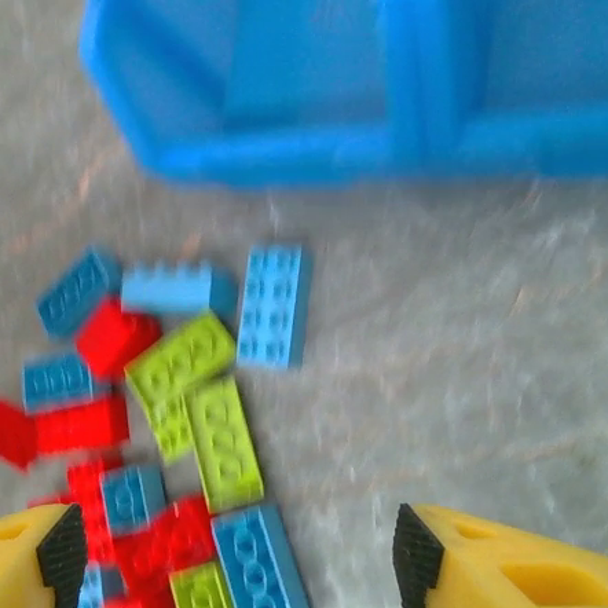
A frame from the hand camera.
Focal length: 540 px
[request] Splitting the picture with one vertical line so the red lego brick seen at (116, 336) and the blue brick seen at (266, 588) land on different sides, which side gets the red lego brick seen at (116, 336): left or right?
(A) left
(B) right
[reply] A
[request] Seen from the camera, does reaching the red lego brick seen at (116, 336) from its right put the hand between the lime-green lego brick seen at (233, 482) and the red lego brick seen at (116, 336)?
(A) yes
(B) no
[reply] A
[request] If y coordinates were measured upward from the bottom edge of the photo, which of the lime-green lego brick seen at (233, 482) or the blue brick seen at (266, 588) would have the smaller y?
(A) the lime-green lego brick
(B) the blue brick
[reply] B
